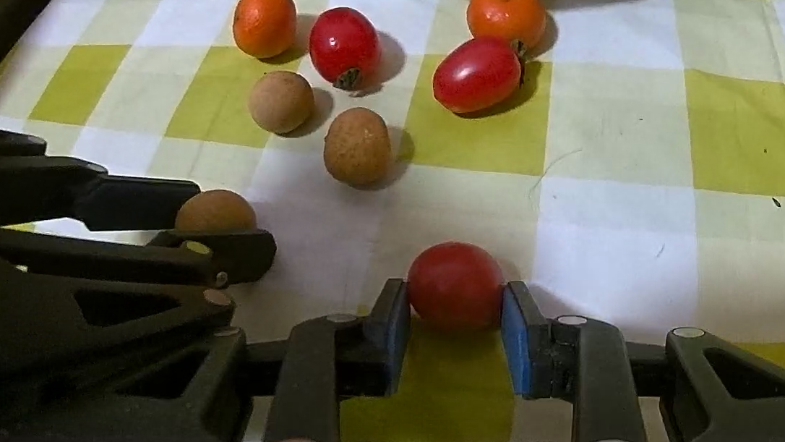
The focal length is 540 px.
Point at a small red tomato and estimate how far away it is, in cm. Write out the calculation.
Position in the image: (454, 283)
Edge pixels: (455, 241), (455, 333)
Apparent size = 333 − 241 = 92 px
Actual size ≈ 2.5 cm
Depth = focal length × actual size ÷ apparent size = 540 × 2.5 ÷ 92 = 14.7 cm
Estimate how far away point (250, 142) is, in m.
0.216
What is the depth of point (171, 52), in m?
0.251
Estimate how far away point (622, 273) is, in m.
0.172
